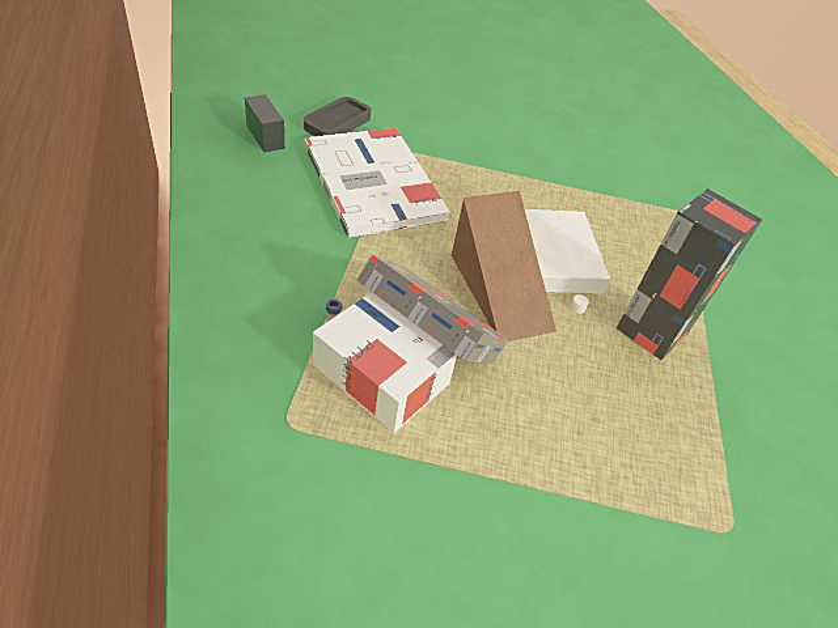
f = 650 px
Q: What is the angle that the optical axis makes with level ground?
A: 47°
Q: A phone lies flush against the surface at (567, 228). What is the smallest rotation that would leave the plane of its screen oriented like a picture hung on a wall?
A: 90°
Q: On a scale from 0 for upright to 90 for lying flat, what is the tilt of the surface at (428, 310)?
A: 44°
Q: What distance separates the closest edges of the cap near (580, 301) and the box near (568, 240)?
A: 16 millimetres
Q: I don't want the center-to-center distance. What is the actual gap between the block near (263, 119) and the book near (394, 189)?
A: 28 millimetres
